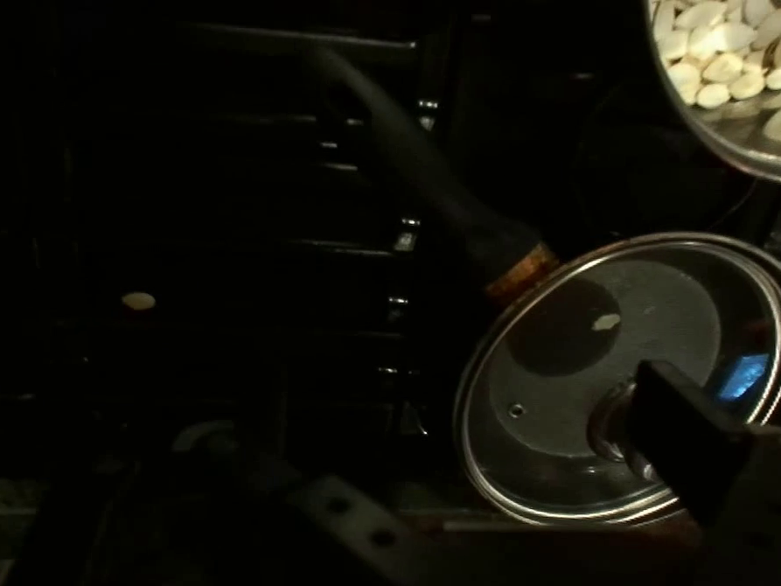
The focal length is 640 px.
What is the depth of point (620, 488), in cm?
40.2
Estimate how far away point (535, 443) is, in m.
0.396
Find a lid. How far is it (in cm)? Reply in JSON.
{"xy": [665, 298], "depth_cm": 37.1}
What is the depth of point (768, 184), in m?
0.347
